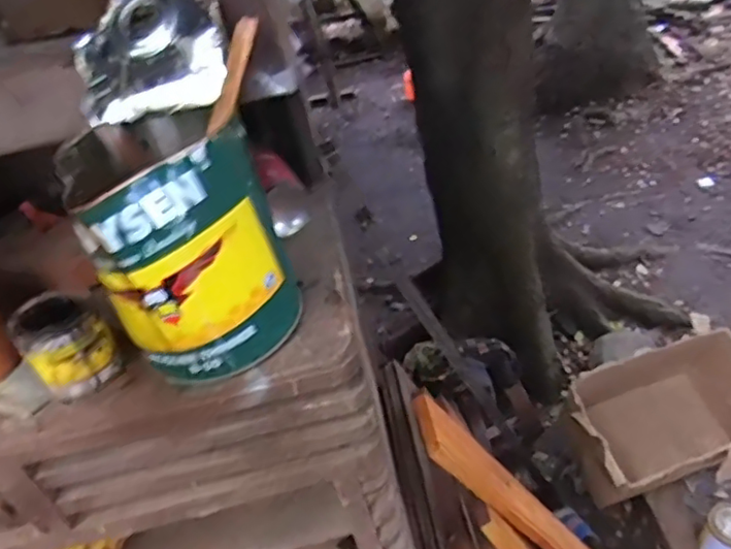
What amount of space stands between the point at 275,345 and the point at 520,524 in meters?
0.64

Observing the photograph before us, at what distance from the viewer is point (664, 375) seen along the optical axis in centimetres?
160.1

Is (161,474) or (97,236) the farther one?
(161,474)

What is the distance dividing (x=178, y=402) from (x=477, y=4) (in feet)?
4.04

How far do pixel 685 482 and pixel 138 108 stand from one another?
1602 mm

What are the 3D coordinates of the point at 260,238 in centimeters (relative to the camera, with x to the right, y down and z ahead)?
(-9.2, -3.1, 55.7)

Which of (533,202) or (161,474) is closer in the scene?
(161,474)

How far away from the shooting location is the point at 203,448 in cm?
61.4

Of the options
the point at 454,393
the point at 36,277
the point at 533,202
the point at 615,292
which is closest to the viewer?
the point at 36,277

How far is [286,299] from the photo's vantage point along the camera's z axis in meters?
0.59

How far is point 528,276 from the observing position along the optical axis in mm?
1837

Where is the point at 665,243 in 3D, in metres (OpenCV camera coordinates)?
(1.253, -0.131, 2.512)

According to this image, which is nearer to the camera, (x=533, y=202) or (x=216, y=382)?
(x=216, y=382)

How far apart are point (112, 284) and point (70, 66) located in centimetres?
23.6

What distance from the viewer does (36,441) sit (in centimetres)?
56.6

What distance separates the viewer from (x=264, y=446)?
621 millimetres

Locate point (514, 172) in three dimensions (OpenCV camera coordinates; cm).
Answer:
(38.7, -26.2, 157.9)

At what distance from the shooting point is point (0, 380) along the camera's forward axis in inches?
24.81

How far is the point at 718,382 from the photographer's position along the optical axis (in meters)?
1.52

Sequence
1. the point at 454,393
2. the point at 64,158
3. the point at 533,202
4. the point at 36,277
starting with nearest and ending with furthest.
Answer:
the point at 64,158 → the point at 36,277 → the point at 454,393 → the point at 533,202

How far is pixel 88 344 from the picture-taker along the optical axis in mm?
574

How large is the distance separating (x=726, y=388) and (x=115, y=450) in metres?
1.48

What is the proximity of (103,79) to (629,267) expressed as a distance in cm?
223.7
